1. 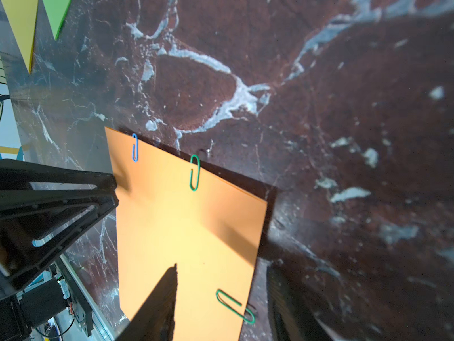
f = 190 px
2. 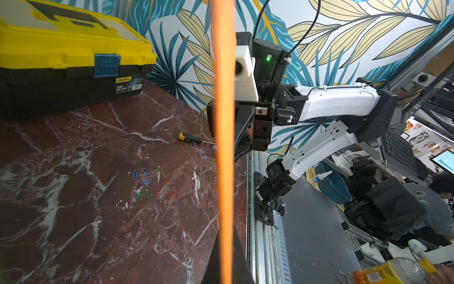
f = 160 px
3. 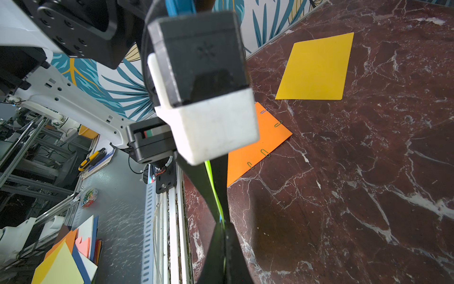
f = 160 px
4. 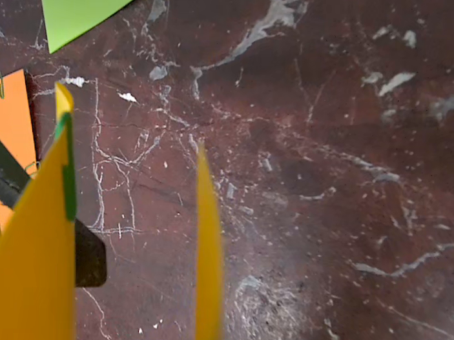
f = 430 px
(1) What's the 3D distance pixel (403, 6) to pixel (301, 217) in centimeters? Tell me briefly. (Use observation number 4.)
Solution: Somewhere around 8 centimetres.
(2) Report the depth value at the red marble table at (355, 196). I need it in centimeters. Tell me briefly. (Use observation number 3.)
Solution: Approximately 26 centimetres.
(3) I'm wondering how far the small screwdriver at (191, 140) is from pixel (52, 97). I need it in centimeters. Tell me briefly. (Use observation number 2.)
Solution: Just about 35 centimetres.
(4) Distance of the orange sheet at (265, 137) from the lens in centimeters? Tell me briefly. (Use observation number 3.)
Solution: Maybe 40 centimetres.
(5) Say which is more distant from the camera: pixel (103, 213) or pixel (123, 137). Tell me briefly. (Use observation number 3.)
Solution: I think pixel (103, 213).
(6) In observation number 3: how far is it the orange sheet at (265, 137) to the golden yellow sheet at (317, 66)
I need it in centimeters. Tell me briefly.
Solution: 23 centimetres or so.
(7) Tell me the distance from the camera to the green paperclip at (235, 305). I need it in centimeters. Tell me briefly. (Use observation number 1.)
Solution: 12 centimetres, roughly.
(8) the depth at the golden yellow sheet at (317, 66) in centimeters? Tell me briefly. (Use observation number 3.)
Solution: That's 42 centimetres.
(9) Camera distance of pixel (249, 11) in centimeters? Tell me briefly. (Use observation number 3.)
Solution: The depth is 57 centimetres.
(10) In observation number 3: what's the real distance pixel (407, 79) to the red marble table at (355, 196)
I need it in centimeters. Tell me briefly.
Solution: Best guess: 24 centimetres.
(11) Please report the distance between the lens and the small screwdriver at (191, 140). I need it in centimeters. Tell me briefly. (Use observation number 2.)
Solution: 57 centimetres.
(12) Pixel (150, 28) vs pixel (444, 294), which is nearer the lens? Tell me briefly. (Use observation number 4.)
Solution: I'd say pixel (444, 294).
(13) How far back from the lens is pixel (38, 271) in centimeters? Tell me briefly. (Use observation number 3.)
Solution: It's about 51 centimetres away.
